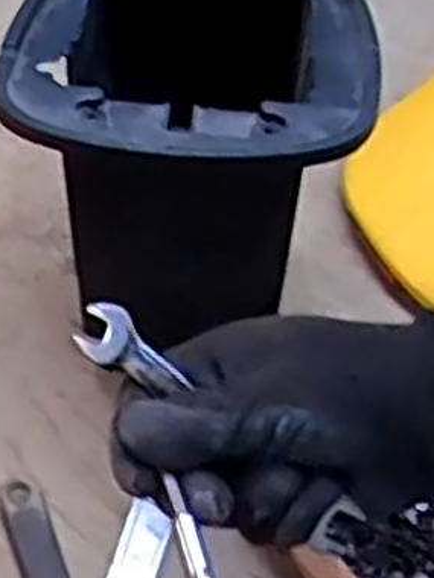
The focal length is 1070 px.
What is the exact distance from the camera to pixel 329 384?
38.2 cm

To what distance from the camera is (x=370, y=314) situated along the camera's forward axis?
1.018 meters

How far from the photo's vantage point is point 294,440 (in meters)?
0.389

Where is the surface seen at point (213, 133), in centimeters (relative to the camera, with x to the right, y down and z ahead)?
(-0.2, -9.6, 65.4)

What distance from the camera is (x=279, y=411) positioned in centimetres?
38.5

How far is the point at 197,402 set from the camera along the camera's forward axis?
39.1cm

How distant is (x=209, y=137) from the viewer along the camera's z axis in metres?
0.643

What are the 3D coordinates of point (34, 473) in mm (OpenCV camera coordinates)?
(-149, 149, 883)

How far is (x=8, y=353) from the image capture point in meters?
0.964

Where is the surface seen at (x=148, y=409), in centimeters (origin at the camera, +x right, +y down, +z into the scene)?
(-2.5, 4.3, 39.2)

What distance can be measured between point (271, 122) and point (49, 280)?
0.405 meters

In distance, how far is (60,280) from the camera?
100.0cm

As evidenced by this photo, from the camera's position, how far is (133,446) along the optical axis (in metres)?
0.392
